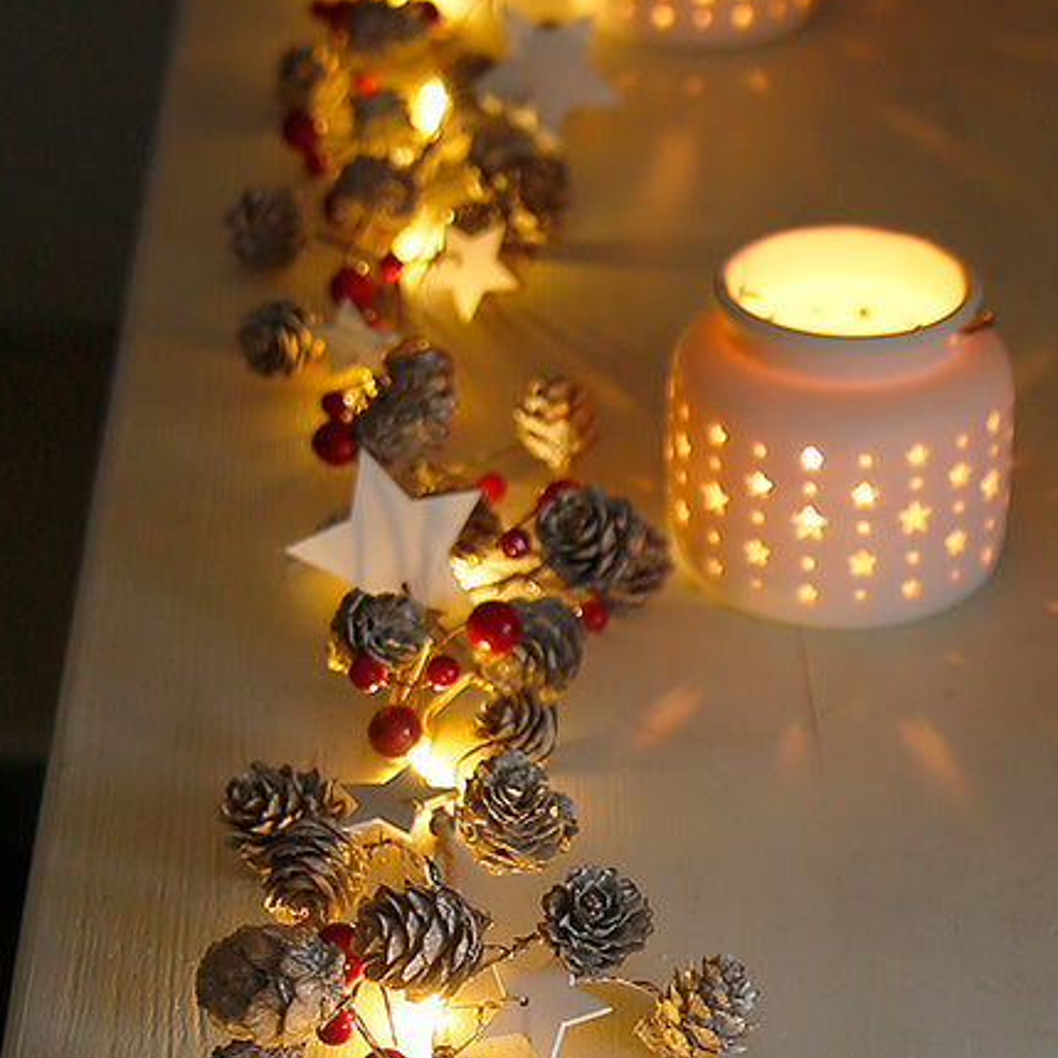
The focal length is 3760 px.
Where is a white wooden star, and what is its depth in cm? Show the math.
Pixel: (390, 538)
Edges: (289, 546), (459, 531)
Size in the image = sqrt((459 - 289)^2 + (546 - 531)^2) = 171 px
Real size: about 5.1 cm
Depth = focal length * real size / size in the image = 3760 * 5.1 / 171 = 112.1 cm
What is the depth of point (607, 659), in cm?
111.0
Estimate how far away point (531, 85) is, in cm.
142.6
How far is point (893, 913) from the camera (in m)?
1.01
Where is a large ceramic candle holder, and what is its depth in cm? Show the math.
Pixel: (839, 430)
Edges: (829, 622), (854, 228)
Size in the image = sqrt((854 - 829)^2 + (622 - 228)^2) = 395 px
Real size: about 11.6 cm
Depth = focal length * real size / size in the image = 3760 * 11.6 / 395 = 110.4 cm
